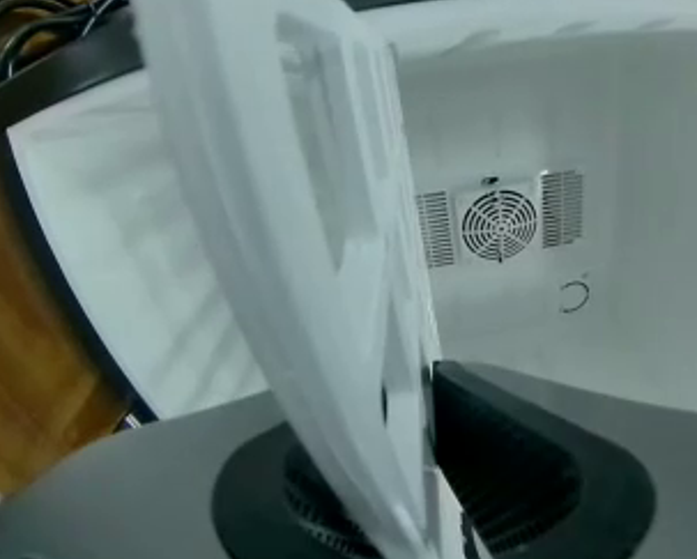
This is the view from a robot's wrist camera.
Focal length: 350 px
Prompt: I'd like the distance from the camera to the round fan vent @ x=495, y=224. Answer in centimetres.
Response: Roughly 33.1 cm from the viewpoint.

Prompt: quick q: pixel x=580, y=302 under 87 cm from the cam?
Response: Yes

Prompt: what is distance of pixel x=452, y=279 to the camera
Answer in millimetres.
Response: Estimated at 377 mm.

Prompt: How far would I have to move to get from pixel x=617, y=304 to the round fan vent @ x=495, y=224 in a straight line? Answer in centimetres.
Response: Looks like 20.6 cm.

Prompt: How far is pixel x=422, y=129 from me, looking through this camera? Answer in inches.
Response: Depth: 11.6 in.

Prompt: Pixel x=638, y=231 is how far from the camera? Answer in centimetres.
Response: Looks like 29.4 cm.

